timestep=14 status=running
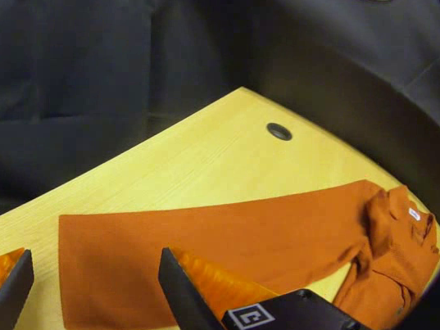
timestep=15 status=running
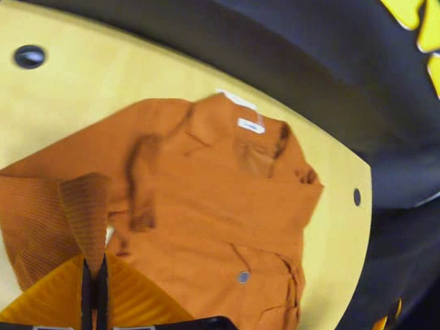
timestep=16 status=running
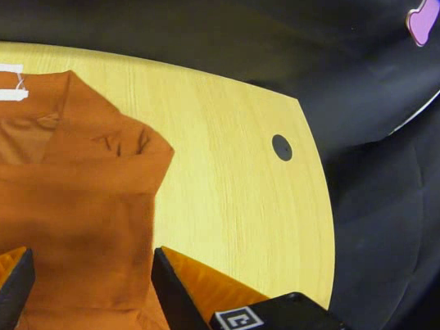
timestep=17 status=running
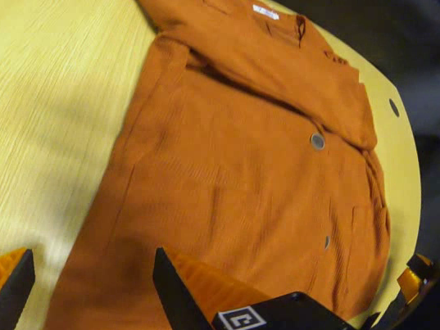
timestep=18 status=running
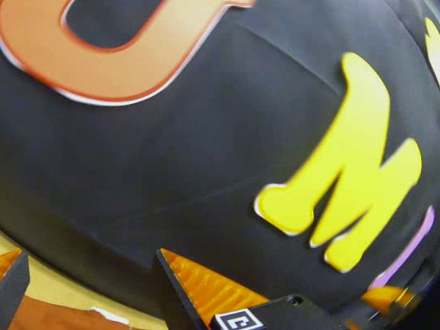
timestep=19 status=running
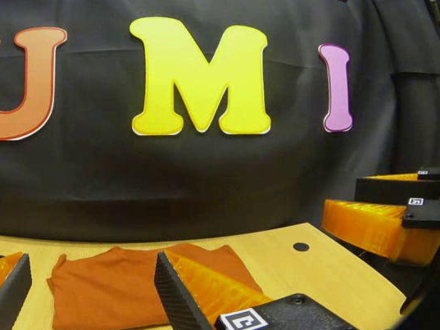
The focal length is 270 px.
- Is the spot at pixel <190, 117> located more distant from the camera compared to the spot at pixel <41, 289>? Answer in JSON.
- {"value": true}
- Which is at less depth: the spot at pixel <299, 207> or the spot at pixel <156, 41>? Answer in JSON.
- {"value": "spot at pixel <156, 41>"}
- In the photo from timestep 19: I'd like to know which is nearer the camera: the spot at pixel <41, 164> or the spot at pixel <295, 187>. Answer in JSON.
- {"value": "spot at pixel <41, 164>"}
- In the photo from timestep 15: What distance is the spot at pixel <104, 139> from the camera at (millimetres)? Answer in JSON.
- {"value_mm": 314}
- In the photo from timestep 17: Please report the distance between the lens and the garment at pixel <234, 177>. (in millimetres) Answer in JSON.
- {"value_mm": 239}
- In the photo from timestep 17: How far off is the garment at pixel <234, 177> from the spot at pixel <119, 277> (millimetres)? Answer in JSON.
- {"value_mm": 135}
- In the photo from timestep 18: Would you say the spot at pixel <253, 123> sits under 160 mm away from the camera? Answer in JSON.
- {"value": false}
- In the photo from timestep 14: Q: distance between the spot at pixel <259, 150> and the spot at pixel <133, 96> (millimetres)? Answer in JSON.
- {"value_mm": 351}
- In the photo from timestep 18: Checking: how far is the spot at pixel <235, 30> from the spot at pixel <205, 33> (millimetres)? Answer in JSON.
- {"value_mm": 46}
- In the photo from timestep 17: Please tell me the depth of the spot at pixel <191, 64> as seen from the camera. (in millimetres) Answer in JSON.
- {"value_mm": 265}
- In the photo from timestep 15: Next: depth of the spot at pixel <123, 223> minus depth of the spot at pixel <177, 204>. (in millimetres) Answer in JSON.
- {"value_mm": -54}
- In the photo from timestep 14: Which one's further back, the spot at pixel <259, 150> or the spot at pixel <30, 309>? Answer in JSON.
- {"value": "spot at pixel <259, 150>"}
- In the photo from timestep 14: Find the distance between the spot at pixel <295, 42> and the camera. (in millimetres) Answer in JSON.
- {"value_mm": 470}
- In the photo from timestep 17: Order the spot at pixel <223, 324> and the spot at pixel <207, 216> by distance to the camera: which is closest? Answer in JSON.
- {"value": "spot at pixel <223, 324>"}
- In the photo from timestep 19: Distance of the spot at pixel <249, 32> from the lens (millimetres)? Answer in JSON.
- {"value_mm": 592}
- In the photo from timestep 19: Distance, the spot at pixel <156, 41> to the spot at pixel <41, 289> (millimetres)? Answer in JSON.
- {"value_mm": 636}
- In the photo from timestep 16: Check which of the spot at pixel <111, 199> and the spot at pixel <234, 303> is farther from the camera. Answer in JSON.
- {"value": "spot at pixel <111, 199>"}
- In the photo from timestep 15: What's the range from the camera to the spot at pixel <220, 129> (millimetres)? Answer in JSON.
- {"value_mm": 424}
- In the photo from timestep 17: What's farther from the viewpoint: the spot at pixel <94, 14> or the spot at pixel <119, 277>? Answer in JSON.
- {"value": "spot at pixel <94, 14>"}
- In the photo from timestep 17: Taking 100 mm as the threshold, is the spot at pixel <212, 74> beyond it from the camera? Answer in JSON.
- {"value": true}
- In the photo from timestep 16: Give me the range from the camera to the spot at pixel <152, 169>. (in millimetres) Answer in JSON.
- {"value_mm": 254}
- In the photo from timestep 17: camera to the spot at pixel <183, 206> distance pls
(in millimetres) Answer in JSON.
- {"value_mm": 207}
